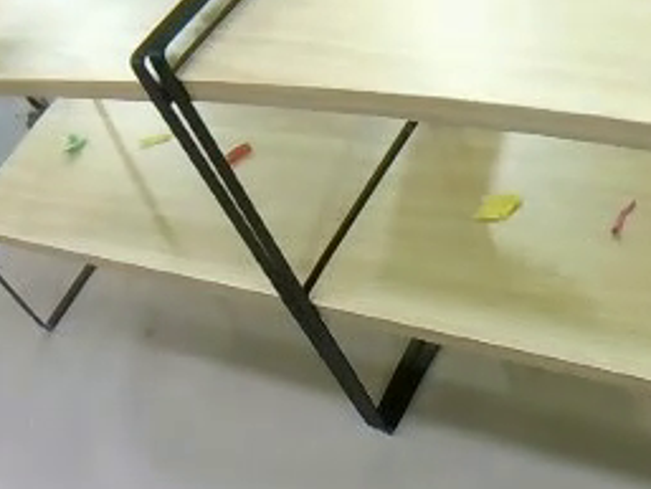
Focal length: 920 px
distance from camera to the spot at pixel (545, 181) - 57 cm
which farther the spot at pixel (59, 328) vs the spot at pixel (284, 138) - the spot at pixel (59, 328)
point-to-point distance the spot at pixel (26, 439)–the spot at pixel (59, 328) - 13 cm
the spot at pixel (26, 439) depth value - 83 cm
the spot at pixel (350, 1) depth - 45 cm
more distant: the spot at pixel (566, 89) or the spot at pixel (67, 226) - the spot at pixel (67, 226)
